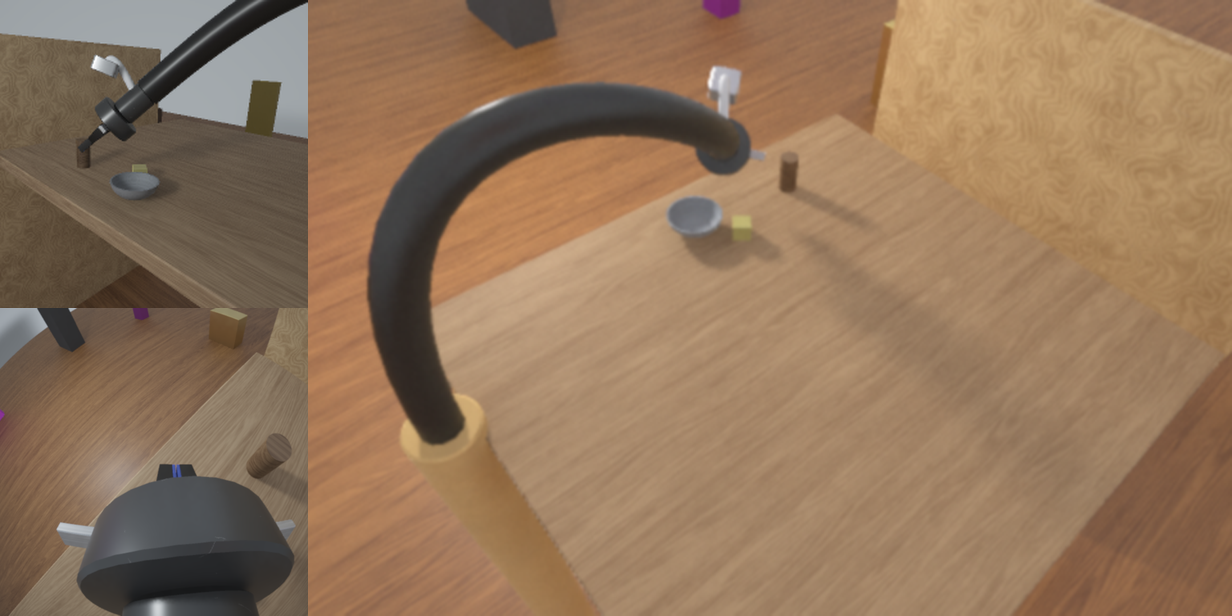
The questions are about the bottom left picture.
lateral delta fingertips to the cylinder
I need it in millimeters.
I need to move sideways to line up with the cylinder, and the move is 89 millimetres right.
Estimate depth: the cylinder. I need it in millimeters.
The range from the camera to the cylinder is 144 millimetres.
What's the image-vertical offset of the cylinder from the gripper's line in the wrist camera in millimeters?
The vertical component of the cylinder's offset from the gripper axis, in the wrist image, is 8 millimetres up.
